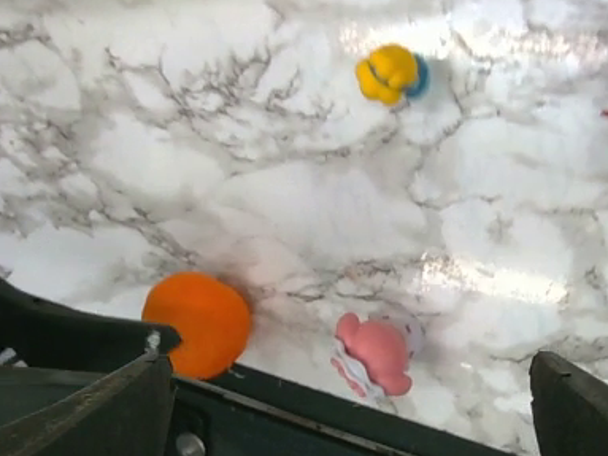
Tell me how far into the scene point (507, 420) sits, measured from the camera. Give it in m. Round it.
0.37m.

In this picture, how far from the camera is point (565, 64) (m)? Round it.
0.33m.

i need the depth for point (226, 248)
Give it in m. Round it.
0.47m.

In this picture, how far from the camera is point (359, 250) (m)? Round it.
0.41m.

